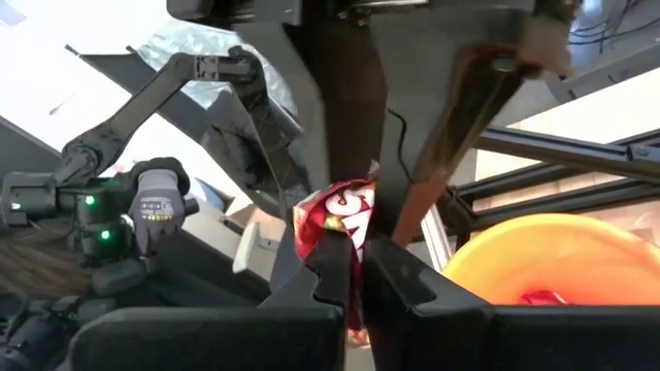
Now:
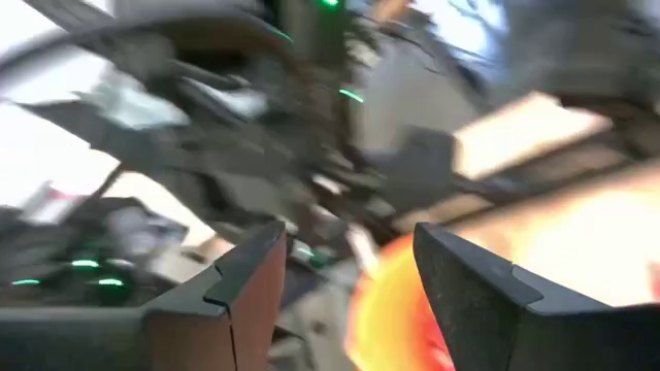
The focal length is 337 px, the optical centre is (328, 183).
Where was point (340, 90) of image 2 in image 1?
moved
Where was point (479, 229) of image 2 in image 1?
[592, 216]
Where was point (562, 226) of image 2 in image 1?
out of view
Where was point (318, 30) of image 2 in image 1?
moved
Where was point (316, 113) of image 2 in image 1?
moved
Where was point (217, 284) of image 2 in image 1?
on the gripper
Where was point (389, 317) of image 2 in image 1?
hidden
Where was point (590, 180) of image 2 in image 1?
out of view
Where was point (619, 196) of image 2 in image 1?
out of view
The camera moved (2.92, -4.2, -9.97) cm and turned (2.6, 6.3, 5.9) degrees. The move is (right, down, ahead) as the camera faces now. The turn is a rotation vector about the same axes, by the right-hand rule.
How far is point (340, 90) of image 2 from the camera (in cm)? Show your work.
Match in image 1: it moved, so can't triangulate
Depth ≈ 22.2 cm
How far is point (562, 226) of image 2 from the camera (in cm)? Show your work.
Match in image 1: out of view, so can't triangulate
Depth ≈ 40.4 cm
